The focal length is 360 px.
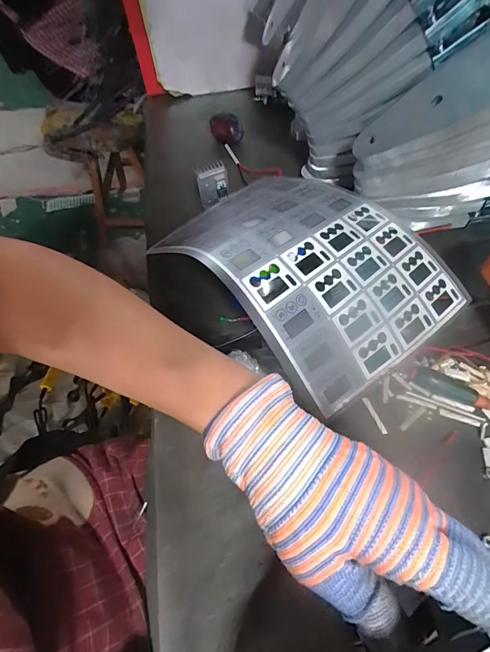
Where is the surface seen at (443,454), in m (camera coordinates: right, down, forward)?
(0.151, 0.098, 0.276)

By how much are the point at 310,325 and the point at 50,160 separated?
5.682 feet

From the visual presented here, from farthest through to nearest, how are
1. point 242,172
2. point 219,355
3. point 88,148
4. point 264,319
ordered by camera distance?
point 88,148 > point 242,172 > point 264,319 > point 219,355

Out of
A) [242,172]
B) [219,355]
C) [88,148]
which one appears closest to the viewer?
[219,355]

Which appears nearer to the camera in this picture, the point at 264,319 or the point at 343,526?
the point at 343,526

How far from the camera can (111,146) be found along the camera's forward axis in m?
1.068

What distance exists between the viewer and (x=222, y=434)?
174 mm

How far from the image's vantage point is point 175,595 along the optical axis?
0.790 feet

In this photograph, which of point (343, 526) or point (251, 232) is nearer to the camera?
point (343, 526)

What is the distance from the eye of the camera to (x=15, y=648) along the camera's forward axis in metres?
0.194

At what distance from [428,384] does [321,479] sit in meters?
0.181

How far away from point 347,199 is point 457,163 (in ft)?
0.306

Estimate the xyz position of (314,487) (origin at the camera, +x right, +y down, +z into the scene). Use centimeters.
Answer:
(3.0, 7.1, 15.8)

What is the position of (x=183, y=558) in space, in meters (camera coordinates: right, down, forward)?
(-0.042, 0.162, 0.251)

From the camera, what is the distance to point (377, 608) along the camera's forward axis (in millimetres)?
156

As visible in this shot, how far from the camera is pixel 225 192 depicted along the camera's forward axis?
402 mm

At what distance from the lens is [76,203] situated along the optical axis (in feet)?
5.430

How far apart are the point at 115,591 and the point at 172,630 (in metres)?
0.110

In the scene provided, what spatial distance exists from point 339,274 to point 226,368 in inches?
5.55

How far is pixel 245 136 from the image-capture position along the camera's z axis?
471 mm

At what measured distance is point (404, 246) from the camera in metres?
0.323

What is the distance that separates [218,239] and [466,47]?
0.796 feet
